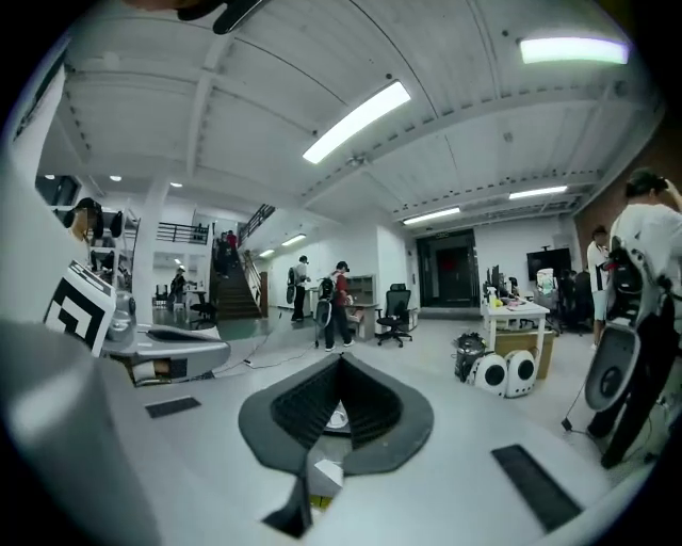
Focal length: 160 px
> Can you tell if the hall at (336, 303) is more than 5.5 m away from the camera?
No
> How far away from the viewer does point (375, 261) sit? I need it in m.
3.19
> depth of point (374, 311) relative to point (261, 344), how much more
I need it in m.
0.64
> Which of the two, point (390, 162) or point (396, 238), is further from the camera?
point (396, 238)
> How much distance lies between the hall at (336, 303) and point (374, 311), point to point? I need it in m.
0.88
> Point (411, 177): more than 3.8 m from the lens or not?
No
> Let me check the distance from point (261, 344) to point (411, 177). I need it in m.
3.79
> I'd like the distance from the camera to point (452, 349). I need it in m.
2.03
